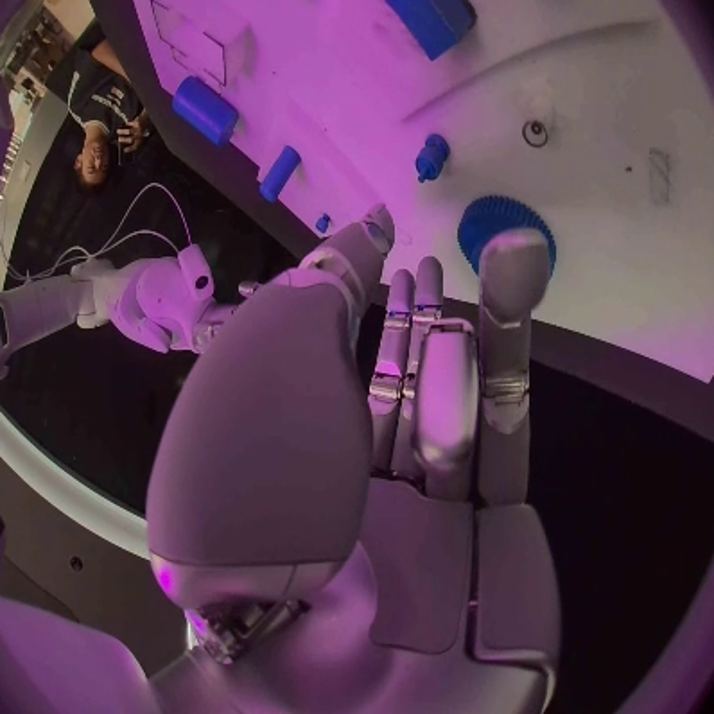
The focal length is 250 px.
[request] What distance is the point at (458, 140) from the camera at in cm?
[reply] 9.5
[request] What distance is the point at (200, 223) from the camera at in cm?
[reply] 89.9
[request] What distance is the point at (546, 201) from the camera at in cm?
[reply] 8.9
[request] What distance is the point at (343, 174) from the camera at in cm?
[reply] 16.2
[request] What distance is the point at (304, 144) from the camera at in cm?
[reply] 15.0
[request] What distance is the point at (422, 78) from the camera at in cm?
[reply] 7.1
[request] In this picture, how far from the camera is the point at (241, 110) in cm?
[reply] 15.6
